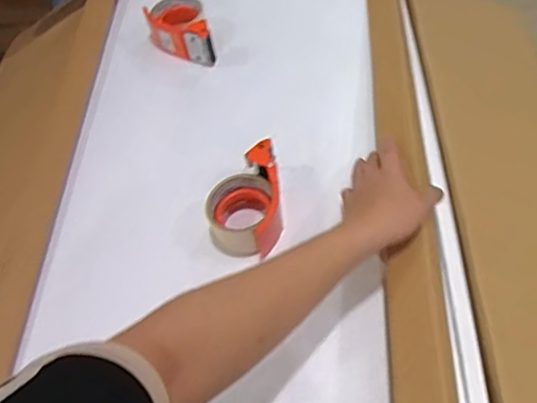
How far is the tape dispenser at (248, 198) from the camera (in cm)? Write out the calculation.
Edges: (251, 147), (261, 259)
Physical span ≈ 14.3 cm
Span in pixels = √((261 - 251)² + (259 - 147)²) = 112 px
Focal length ≈ 540 px
Distance from the camera = focal length · physical span / span in pixels = 540 · 14.3 / 112 = 68.9 cm
